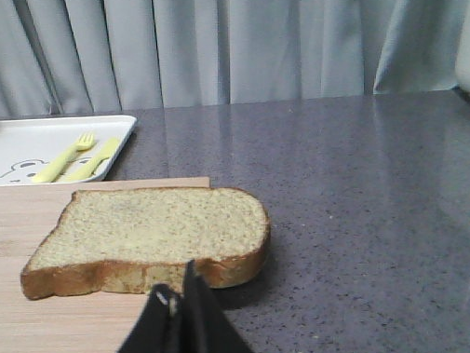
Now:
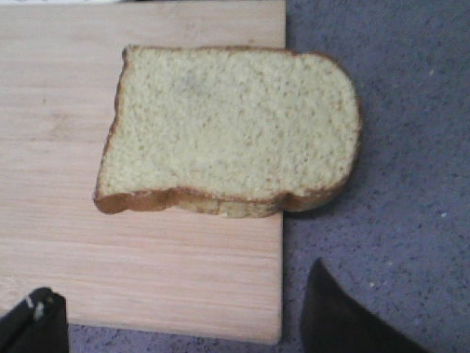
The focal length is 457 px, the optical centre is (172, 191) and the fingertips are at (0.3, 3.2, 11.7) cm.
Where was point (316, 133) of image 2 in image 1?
[231, 226]
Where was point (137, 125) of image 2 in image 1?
[75, 229]
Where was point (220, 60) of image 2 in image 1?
[153, 194]
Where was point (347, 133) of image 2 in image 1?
[257, 226]
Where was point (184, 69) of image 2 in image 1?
[123, 199]
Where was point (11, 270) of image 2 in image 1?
out of view
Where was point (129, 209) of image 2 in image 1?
[56, 294]
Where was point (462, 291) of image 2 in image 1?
out of view
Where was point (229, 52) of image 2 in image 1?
[161, 190]
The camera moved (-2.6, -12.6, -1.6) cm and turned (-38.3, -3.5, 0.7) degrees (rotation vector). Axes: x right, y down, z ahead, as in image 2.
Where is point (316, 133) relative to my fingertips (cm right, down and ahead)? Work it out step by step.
Match in image 1: (231, 226)
Lens distortion: small
Corrected for the turn = (231, 226) rotated by (38.3, 3.5, -0.7) degrees = (274, -119)
Parallax in y = -119 - 133 = -252 px
Pixels from centre = -119 - 191 = -310 px
Depth = (focal length × move down - pixels from centre × move ahead) / parallax = (457 × (-12.6) - (-310) × (-1.6)) / (-252) = (-5758.2 - 496) / (-252) = -6254.2 / (-252) = 24.8 cm
Right of the camera = (x - centre x) × depth / focal length = (316 - 172) × 24.8 / 457 = 7.8 cm
Down from the camera = (y - centre y) × depth / focal length = (133 - 191) × 24.8 / 457 = -3.1 cm
Offset = (right, down, depth) - fingertips = (7.8, -3.1, 24.8) - (0.3, 3.2, 11.7) = (7.5, -6.3, 13.1) cm
Between the fingers? no
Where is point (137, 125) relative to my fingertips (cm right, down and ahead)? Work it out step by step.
Match in image 1: (75, 229)
Lens distortion: small
Corrected for the turn = (75, 229) rotated by (38.3, 3.5, -0.7) degrees = (88, -109)
Parallax in y = -109 - 125 = -234 px
Pixels from centre = -109 - 191 = -300 px
Depth = (focal length × move down - pixels from centre × move ahead) / parallax = (457 × (-12.6) - (-300) × (-1.6)) / (-234) = (-5758.2 - 480) / (-234) = -6238.2 / (-234) = 26.7 cm
Right of the camera = (x - centre x) × depth / focal length = (137 - 172) × 26.7 / 457 = -2.0 cm
Down from the camera = (y - centre y) × depth / focal length = (125 - 191) × 26.7 / 457 = -3.9 cm
Offset = (right, down, depth) - fingertips = (-2.0, -3.9, 26.7) - (0.3, 3.2, 11.7) = (-2.3, -7.1, 15.0) cm
Between the fingers? no
